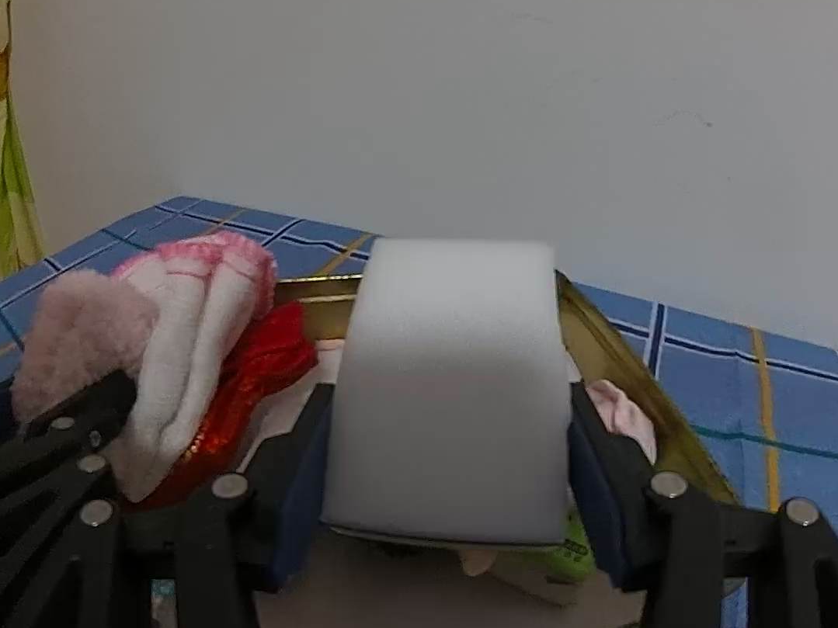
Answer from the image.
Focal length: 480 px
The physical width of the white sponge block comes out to 2.2 in.
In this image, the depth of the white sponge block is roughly 4.2 in.
